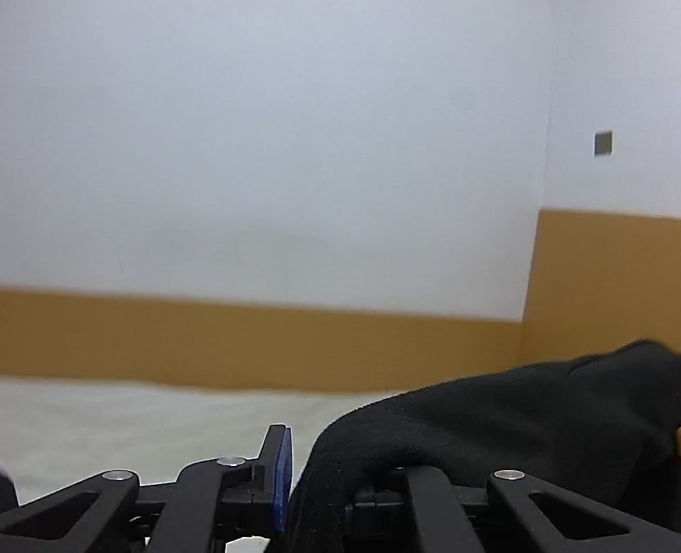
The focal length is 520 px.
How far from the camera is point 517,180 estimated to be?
1.43 meters

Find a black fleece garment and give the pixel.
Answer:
[501, 423]

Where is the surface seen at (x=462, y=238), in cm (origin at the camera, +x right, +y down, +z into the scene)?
(32.6, -10.3, 137.5)

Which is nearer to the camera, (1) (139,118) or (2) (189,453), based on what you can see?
(2) (189,453)

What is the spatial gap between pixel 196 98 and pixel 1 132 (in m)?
0.46

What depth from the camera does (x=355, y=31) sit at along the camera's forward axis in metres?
1.23

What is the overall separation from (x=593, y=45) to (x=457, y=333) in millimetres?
937

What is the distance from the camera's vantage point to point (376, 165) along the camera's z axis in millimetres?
1276

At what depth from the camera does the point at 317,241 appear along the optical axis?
1.24 m

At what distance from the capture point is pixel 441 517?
0.08 meters

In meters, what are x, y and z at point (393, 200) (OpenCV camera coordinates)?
(0.132, -0.192, 1.299)

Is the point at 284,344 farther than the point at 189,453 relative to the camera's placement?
Yes

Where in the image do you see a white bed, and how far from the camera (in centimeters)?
(138, 416), 94.4 centimeters

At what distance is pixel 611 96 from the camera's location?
1.23 meters

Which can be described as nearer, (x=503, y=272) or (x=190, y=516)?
(x=190, y=516)

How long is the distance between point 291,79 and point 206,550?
48.61 inches

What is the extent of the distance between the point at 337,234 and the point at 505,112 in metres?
0.62

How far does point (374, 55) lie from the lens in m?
1.25

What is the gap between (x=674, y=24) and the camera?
1.03 m
